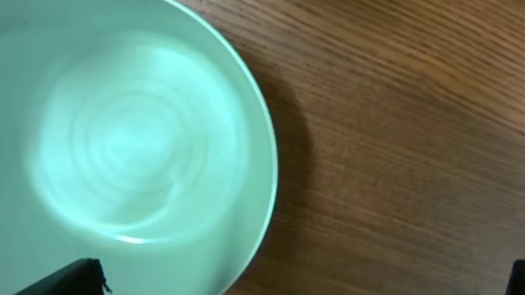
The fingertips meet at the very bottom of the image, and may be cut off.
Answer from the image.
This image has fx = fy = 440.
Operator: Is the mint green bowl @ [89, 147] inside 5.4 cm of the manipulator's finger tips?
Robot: no
